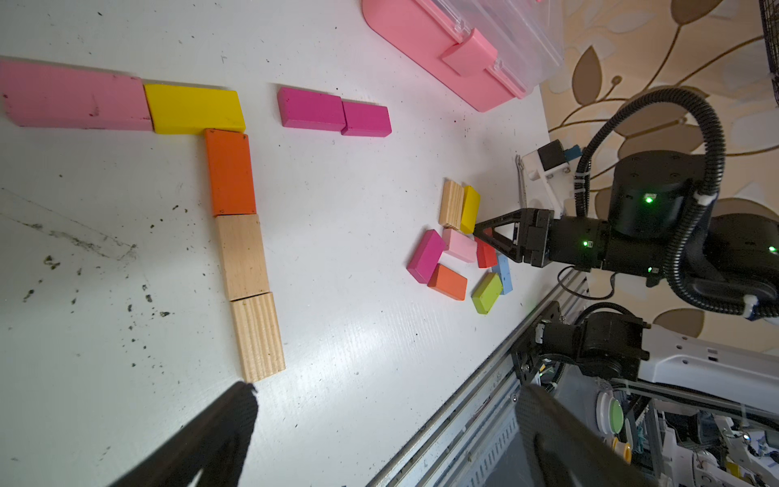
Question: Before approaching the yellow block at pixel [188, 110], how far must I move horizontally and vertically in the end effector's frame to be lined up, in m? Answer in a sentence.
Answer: In the gripper frame, pointing the fingers straight at the yellow block at pixel [188, 110] calls for a shift of 0.143 metres to the left and 0.079 metres up.

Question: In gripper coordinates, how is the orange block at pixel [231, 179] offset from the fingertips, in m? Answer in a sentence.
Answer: The hand-frame displacement from the fingertips to the orange block at pixel [231, 179] is 0.119 metres to the left, 0.034 metres up and 0.142 metres forward.

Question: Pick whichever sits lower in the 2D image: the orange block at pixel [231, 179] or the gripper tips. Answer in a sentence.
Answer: In the 2D image, the gripper tips appear lower than the orange block at pixel [231, 179].

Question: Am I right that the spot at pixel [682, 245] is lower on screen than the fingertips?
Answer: No.

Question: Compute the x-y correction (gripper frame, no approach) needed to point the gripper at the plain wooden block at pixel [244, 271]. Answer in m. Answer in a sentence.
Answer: In the gripper's frame, pointing the fingers straight at the plain wooden block at pixel [244, 271] calls for a shift of 0.109 metres to the left and 0.024 metres down.

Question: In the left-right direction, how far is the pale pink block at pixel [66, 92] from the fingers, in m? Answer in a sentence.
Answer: The TCP must translate sideways to align with the pale pink block at pixel [66, 92], by 0.187 metres to the left.

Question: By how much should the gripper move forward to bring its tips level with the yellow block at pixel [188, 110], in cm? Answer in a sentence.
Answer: The remaining forward travel before the fingers are even with the yellow block at pixel [188, 110] is 15.0 centimetres.

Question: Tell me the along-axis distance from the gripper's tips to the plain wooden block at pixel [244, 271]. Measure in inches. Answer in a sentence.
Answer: The axial distance from the jaws to the plain wooden block at pixel [244, 271] is 4.5 inches.

